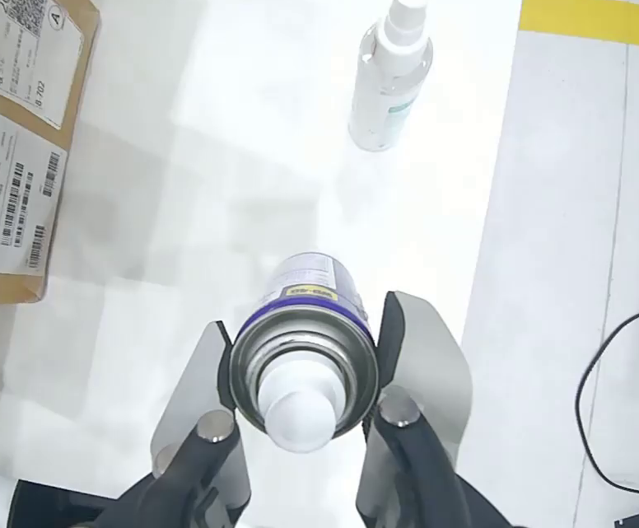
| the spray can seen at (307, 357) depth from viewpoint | 10.2 cm |
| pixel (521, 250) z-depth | 84.0 cm |
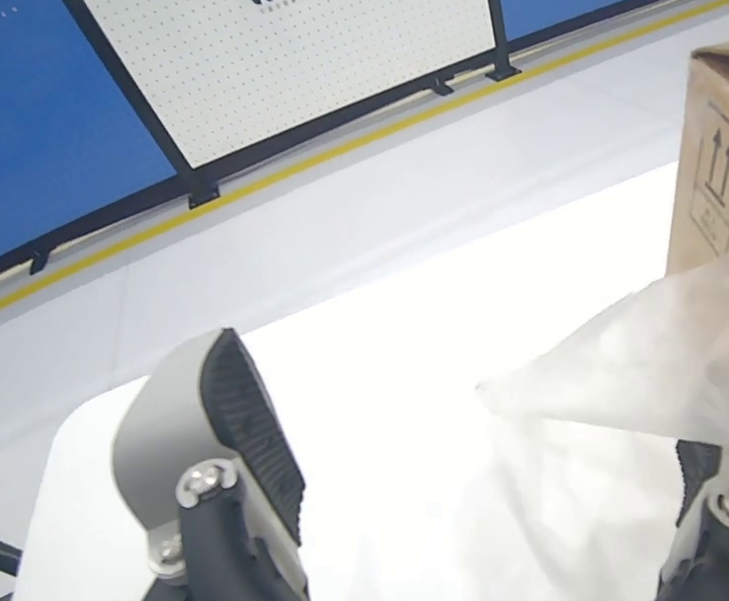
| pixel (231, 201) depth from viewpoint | 211.2 cm |
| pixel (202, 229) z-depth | 201.6 cm |
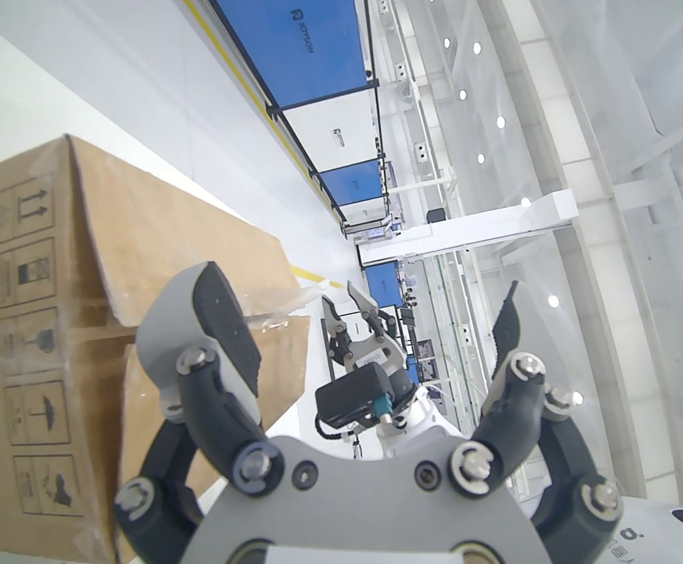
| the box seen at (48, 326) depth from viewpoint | 15.3 cm |
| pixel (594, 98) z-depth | 403.2 cm |
